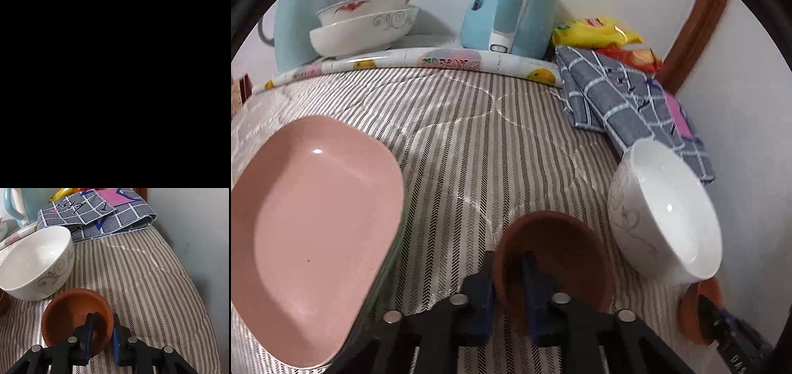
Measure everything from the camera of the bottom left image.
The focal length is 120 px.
Prompt: Does the camera see point (x=6, y=244) at a greater distance than the striped grey-and-cream quilted cover at (x=148, y=291)? (yes/no)
Response: Yes

Prompt: Is point (x=43, y=318) nearer the camera than point (x=127, y=268) is? (yes/no)
Response: Yes

Prompt: Distance from the striped grey-and-cream quilted cover at (x=148, y=291) to point (x=127, y=268), in cm?
Response: About 4.7 centimetres, straight-line.

Prompt: Distance between point (x=6, y=244) and point (x=43, y=318) please
Answer in cm.
Response: Roughly 38.5 centimetres in a straight line.

Prompt: Point (x=143, y=282) and point (x=130, y=329): which is further from the camera?
Response: Point (x=143, y=282) is farther.

Prompt: Compute the depth of point (x=54, y=278) in camera coordinates. Answer in cm.
Response: Somewhere near 11.4 centimetres.

Prompt: For this image, determine the depth of point (x=63, y=213). Answer in cm.
Response: 23.3 centimetres, roughly.

